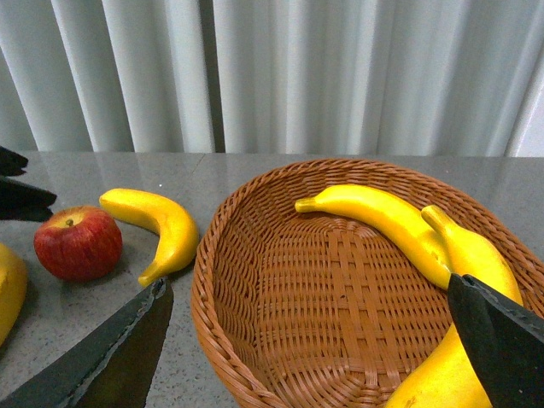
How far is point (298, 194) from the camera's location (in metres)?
0.406

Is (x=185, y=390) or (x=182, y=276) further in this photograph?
(x=182, y=276)

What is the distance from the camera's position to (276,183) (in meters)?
0.390

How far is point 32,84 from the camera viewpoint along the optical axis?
595 millimetres

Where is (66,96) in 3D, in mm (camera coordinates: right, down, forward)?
(-380, -199, 624)

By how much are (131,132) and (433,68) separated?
549 millimetres

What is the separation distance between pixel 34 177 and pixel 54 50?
0.224 meters

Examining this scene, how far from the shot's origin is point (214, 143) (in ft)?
2.133

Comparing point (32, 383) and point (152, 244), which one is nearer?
point (32, 383)

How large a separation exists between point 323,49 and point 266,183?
31.5 centimetres

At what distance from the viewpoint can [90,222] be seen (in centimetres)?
31.3

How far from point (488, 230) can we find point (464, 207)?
0.133 ft

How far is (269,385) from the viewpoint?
222mm

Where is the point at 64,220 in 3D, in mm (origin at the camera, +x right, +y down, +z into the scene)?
(-193, 16, 313)

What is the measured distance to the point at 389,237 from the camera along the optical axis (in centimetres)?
35.4

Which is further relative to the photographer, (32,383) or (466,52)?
(466,52)

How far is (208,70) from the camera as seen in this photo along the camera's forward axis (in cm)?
58.6
